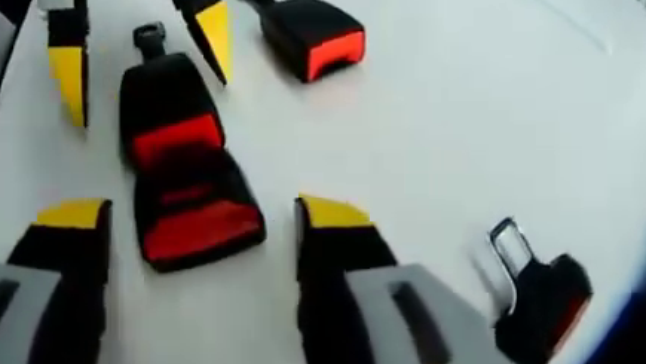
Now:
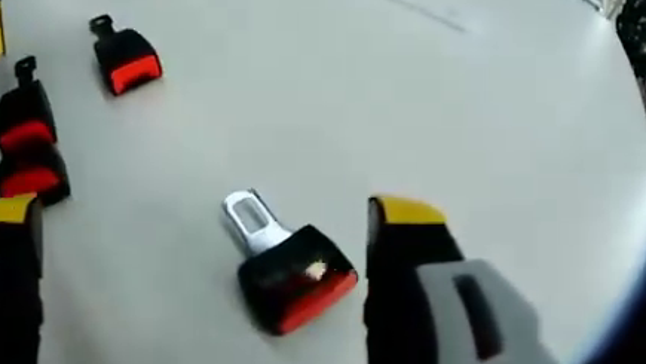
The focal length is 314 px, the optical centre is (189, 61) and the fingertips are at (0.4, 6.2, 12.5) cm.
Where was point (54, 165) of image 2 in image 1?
[234, 176]
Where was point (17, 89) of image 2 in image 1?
[144, 66]
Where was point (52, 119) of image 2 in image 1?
[215, 109]
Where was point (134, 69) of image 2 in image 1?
[336, 47]
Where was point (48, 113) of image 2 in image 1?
[210, 100]
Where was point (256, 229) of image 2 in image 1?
[520, 264]
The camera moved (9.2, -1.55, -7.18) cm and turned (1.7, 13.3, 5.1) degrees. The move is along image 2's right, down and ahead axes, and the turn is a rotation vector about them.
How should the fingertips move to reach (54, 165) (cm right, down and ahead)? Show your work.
Match in image 1: (234, 176)
Lens distortion: too large to triangulate
Depth by eye ≈ 18.9 cm
Right of the camera ≈ -9.1 cm
Down from the camera ≈ 7.0 cm
From the fingertips = (right, down, depth) - fingertips = (-9.1, 7.0, 18.9) - (0.4, 6.2, 12.5) = (-9.5, 0.8, 6.4) cm
Between the fingers? no
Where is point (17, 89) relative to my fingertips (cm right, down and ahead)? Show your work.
Match in image 1: (144, 66)
Lens distortion: too large to triangulate
Depth by eye ≈ 25.9 cm
Right of the camera ≈ -16.0 cm
Down from the camera ≈ 2.6 cm
From the fingertips = (right, down, depth) - fingertips = (-16.0, 2.6, 25.9) - (0.4, 6.2, 12.5) = (-16.4, -3.6, 13.4) cm
Between the fingers? no
